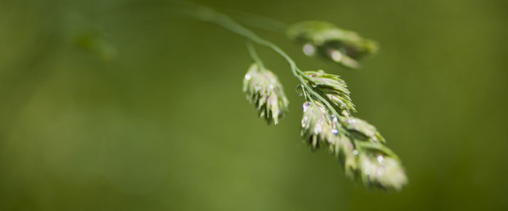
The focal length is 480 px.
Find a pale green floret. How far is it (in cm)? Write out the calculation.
Location: (332, 43)
Endpoints: (287, 29), (375, 53)
Apparent span = √((375 − 287)² + (53 − 29)²) = 91 px
Actual span ≈ 1.5 cm
Depth = focal length × actual span / apparent span = 480 × 1.5 / 91 = 7.9 cm
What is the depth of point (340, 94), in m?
0.066
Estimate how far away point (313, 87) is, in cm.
6.8
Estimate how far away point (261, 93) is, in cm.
6.9
